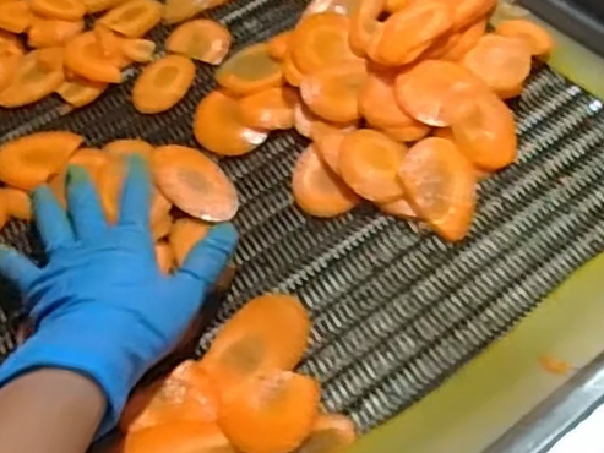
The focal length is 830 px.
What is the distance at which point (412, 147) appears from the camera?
0.56 metres

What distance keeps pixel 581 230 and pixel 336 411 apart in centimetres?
20.2

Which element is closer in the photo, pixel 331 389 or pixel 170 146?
pixel 331 389

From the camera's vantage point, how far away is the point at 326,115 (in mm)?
588

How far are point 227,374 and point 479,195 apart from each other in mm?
205

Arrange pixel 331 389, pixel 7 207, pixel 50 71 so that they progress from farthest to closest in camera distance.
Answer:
pixel 50 71 > pixel 7 207 > pixel 331 389

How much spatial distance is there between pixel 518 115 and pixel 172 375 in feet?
1.00

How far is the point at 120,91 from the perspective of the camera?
62.9 cm

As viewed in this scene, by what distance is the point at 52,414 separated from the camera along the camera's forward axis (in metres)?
0.38

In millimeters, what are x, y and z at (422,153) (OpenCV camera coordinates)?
(80, -49, 554)

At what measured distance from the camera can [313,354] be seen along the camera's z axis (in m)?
0.49

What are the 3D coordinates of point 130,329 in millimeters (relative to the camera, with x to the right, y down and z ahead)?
(-89, 54, 431)

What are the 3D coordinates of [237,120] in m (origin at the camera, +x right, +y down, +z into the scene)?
(-0.046, -0.076, 0.596)

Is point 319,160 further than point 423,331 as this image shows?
Yes

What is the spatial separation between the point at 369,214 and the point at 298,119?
0.308 feet

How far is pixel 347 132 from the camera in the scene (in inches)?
22.65

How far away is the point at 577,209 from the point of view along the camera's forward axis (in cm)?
54.6

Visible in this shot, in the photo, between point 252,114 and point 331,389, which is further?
point 252,114

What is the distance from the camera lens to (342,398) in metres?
0.48

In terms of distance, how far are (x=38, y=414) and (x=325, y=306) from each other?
0.646 ft

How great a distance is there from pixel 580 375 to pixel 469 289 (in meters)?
0.10

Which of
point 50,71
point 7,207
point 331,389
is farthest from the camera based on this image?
point 50,71

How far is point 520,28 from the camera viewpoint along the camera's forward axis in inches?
24.47
